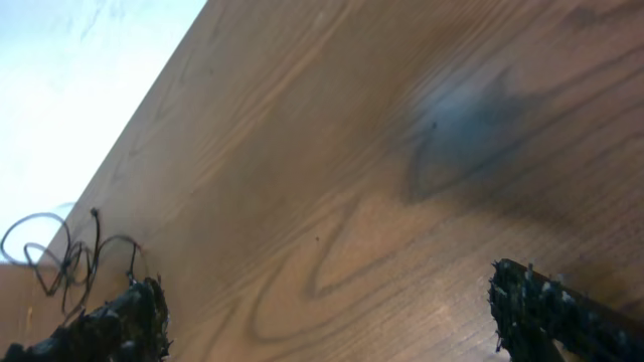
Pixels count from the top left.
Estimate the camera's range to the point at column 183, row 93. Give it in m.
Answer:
0.591 m
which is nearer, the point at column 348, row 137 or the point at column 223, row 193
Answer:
the point at column 348, row 137
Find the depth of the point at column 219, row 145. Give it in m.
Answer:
0.478 m
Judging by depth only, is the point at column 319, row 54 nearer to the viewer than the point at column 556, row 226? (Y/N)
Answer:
N
